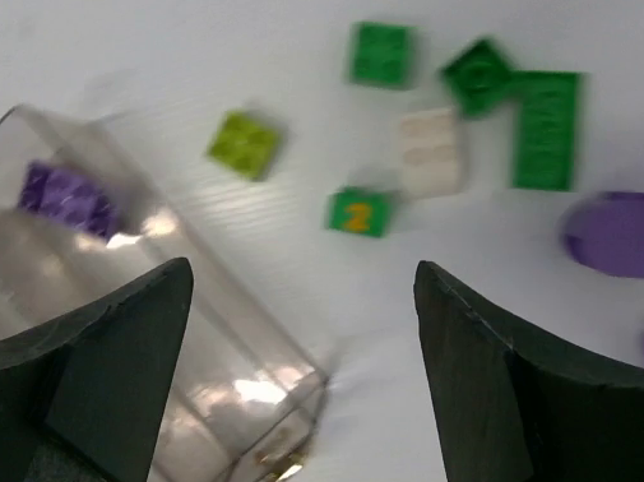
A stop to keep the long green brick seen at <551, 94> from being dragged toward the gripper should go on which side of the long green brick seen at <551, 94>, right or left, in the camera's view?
Left.

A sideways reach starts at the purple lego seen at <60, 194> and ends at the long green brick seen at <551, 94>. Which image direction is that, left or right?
Right.

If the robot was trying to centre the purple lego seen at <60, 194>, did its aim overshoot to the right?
Yes.

